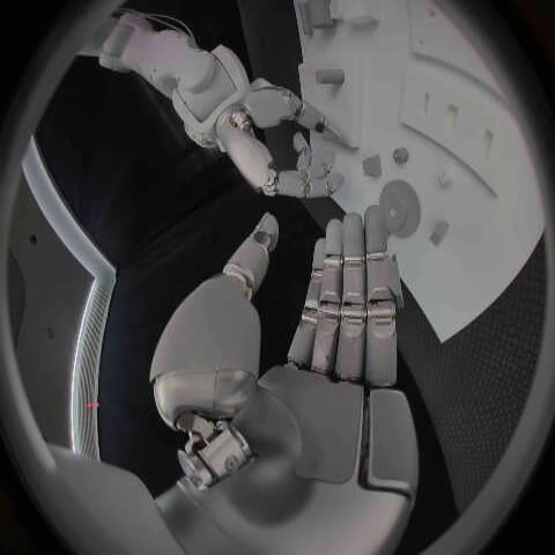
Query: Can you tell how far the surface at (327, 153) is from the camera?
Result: About 0.248 meters.
